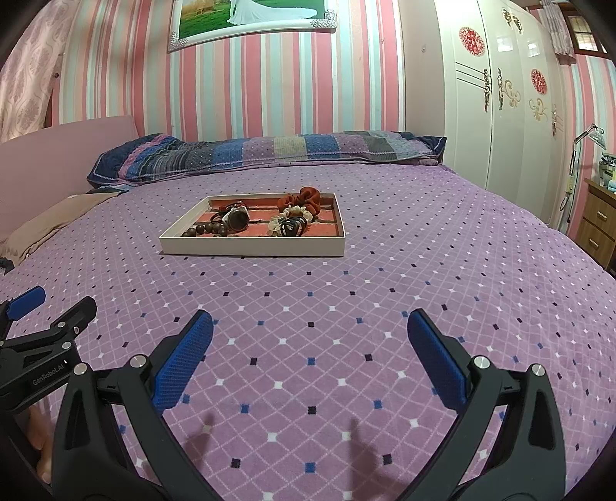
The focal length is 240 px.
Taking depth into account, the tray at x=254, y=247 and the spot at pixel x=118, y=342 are 250 millimeters apart.
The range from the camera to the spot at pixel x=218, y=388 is 168 millimeters.
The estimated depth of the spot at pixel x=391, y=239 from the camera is 412 millimeters.
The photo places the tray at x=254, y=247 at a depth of 371 millimeters.
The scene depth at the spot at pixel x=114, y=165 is 1103 millimeters.
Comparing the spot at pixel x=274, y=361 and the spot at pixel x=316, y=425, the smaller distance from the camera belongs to the spot at pixel x=316, y=425.
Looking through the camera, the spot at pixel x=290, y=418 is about 146 millimeters away.
